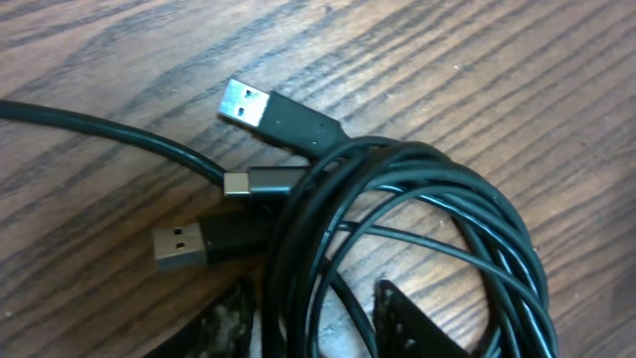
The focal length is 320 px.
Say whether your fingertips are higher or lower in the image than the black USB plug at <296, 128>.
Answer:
lower
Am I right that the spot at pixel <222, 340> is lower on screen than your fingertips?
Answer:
yes
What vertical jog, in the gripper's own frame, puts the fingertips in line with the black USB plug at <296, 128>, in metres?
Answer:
0.041 metres up
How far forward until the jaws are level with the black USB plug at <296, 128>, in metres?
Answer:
0.030 metres
